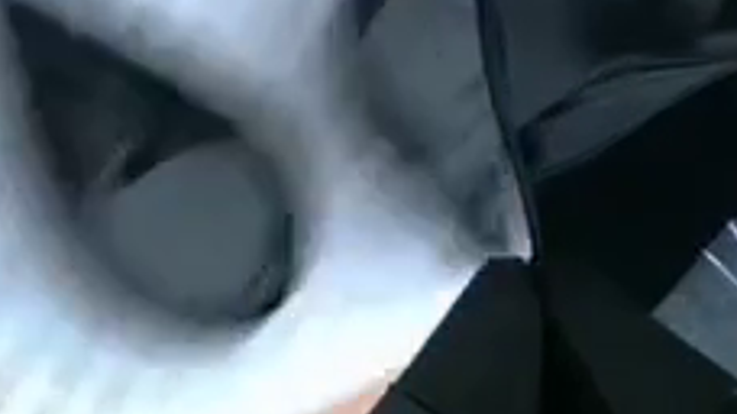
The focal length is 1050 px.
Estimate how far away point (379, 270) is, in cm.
26.7
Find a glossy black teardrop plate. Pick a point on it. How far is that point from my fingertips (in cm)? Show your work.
Where the fingertips would meet: pixel (542, 318), depth ≈ 11.0 cm
Glossy black teardrop plate: pixel (166, 189), depth ≈ 21.3 cm
Forward = object depth - fingertip depth = 21.3 - 11.0 = 10.3 cm
Right of the fingertips ≈ -6.7 cm
Down from the fingertips ≈ -0.8 cm
Straight-line distance = sqrt(forward^2 + right^2 + down^2) = sqrt(10.3^2 + (-6.7)^2 + (-0.8)^2) = 12.3 cm
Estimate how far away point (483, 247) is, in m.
0.261
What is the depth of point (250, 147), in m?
0.229
